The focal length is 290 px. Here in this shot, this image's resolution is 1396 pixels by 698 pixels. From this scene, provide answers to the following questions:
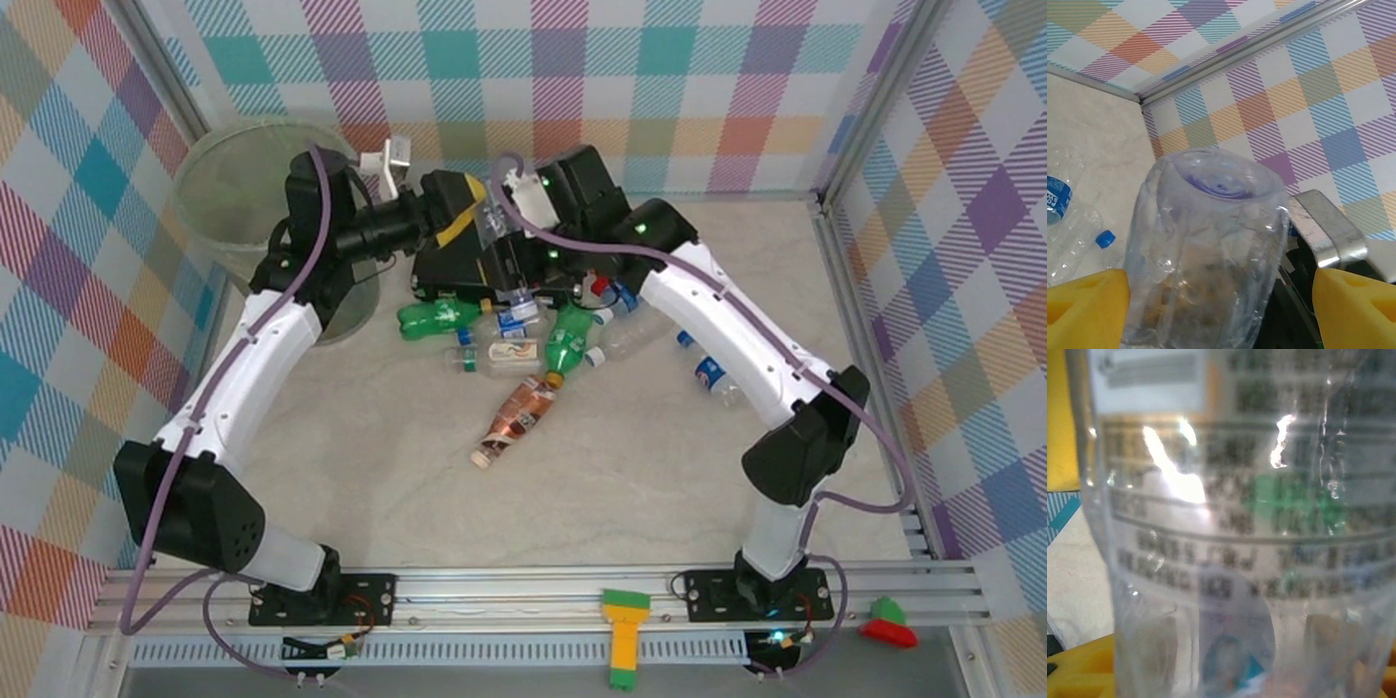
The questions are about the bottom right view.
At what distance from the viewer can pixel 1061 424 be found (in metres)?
0.089

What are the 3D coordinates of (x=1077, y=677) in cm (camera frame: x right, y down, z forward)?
(-3.0, 3.2, 6.0)

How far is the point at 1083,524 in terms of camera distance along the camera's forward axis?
58.9cm

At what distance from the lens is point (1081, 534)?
581 mm

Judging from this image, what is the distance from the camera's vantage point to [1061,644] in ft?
1.681

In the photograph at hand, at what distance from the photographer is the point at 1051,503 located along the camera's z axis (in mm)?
631

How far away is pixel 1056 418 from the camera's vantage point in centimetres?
8.9

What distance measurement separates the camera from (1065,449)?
0.091 m

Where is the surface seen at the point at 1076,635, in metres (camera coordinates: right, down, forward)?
(-0.252, 0.195, 0.505)

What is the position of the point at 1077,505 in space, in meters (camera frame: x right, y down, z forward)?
(-0.329, -0.042, 0.666)

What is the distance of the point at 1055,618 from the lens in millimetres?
539

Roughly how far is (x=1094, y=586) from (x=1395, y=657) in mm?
537

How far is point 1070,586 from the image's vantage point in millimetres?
549
